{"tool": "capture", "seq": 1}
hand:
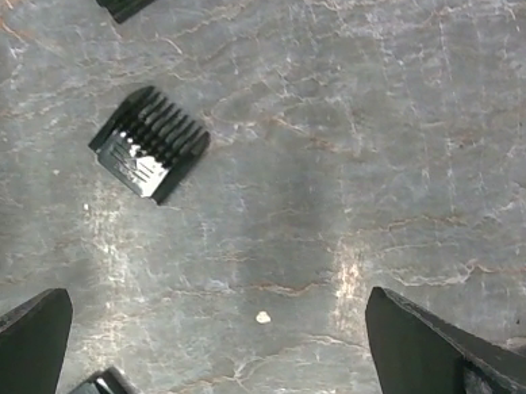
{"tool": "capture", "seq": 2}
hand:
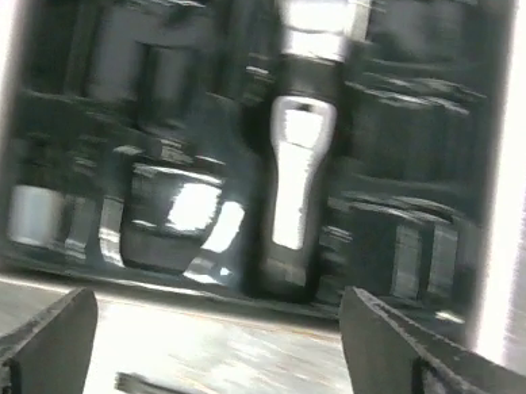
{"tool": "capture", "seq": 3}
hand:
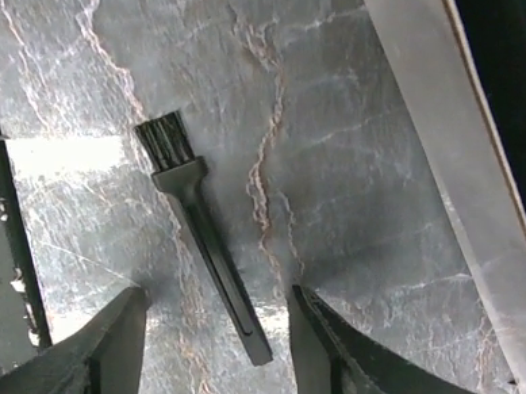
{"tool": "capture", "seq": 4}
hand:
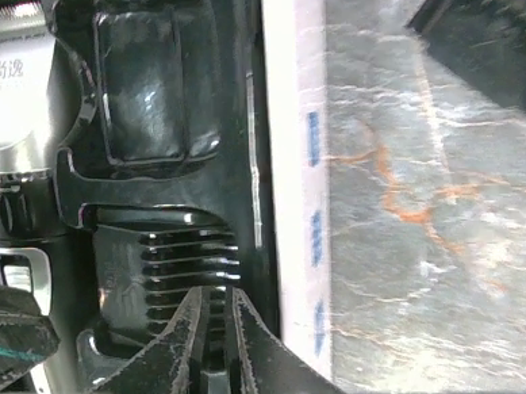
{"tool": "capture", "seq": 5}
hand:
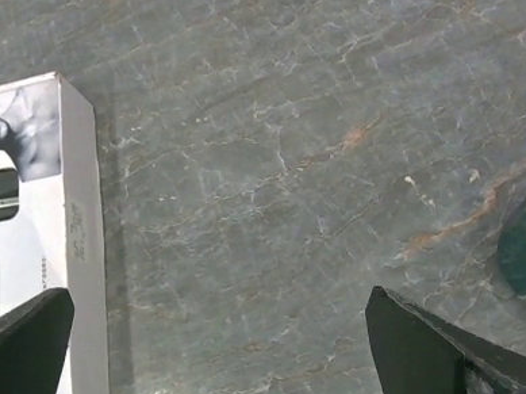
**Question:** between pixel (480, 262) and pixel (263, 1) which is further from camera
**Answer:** pixel (263, 1)

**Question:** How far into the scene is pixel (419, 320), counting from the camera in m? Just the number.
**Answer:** 0.116

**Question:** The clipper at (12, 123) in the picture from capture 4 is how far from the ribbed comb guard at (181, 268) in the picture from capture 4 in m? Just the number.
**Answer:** 0.074

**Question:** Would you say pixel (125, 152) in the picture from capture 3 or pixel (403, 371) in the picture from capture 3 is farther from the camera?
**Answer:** pixel (125, 152) in the picture from capture 3

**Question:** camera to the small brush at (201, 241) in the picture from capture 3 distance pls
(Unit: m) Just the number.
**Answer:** 0.141

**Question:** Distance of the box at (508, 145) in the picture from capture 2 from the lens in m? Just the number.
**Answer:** 0.267

